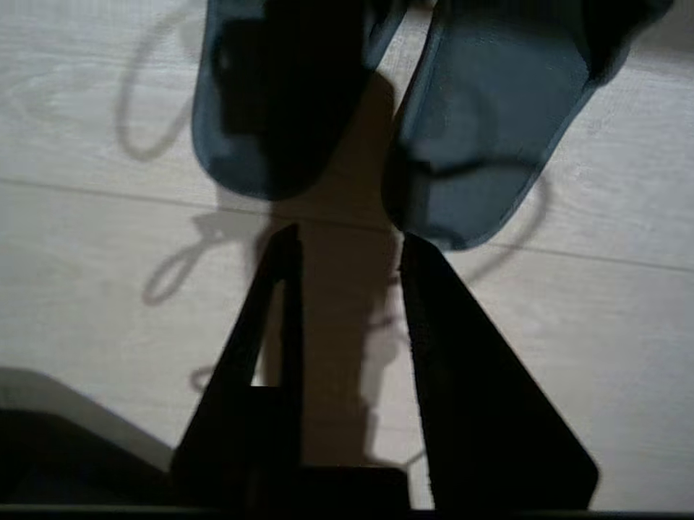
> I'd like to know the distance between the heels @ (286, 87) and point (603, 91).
17.0 centimeters
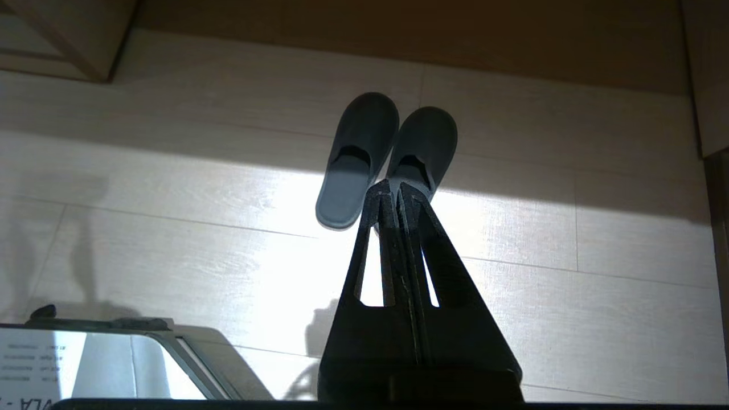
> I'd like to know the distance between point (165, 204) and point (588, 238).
77.0 centimeters
